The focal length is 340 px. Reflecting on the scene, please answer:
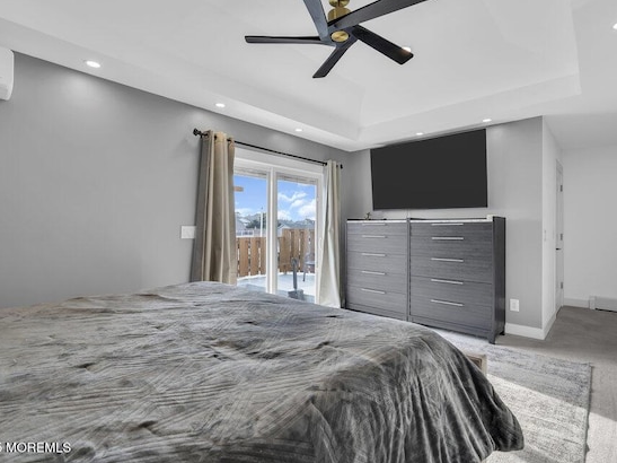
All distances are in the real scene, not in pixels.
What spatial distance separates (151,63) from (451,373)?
2.80m

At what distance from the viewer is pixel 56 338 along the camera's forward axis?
1268 millimetres

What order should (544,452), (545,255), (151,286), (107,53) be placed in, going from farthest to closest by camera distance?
(545,255) → (151,286) → (107,53) → (544,452)

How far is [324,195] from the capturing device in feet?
15.4

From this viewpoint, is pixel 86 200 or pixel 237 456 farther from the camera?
pixel 86 200

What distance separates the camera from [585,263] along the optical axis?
16.0 ft

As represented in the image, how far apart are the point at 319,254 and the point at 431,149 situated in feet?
6.51

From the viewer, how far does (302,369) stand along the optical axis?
961mm

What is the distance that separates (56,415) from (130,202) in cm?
238

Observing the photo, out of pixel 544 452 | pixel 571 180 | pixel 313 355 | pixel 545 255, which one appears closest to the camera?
pixel 313 355

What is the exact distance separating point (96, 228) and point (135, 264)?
1.37 ft

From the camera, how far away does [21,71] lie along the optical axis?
235cm

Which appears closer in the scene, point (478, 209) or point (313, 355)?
point (313, 355)

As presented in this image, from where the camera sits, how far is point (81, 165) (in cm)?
259

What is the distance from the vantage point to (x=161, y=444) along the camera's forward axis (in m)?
0.64

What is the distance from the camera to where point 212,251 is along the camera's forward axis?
3.30m

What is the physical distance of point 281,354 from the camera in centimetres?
109

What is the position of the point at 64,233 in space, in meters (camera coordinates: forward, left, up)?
(2.52, 1.75, -0.01)

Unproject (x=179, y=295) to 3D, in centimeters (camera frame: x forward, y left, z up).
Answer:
(198, 73, -36)

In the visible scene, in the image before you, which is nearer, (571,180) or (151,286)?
(151,286)

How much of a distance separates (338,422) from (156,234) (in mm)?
2630

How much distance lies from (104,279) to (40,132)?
1127mm

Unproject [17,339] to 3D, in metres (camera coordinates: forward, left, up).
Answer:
(1.25, 1.03, -0.38)
